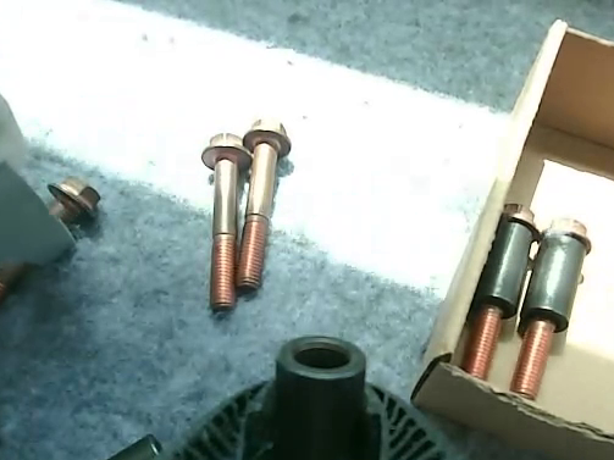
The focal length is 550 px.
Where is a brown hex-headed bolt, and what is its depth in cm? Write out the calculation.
Location: (545, 316)
Endpoints: (524, 301), (571, 314)
Size in the image = √((571 - 524)² + (314 - 301)²) = 49 px
Physical size ≈ 1.7 cm
Distance from the camera = focal length · physical size / size in the image = 550 · 1.7 / 49 = 19.1 cm
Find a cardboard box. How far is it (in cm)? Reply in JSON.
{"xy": [613, 147], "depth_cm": 25.3}
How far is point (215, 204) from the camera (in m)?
0.22
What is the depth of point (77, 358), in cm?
19.4
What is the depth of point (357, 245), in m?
0.22
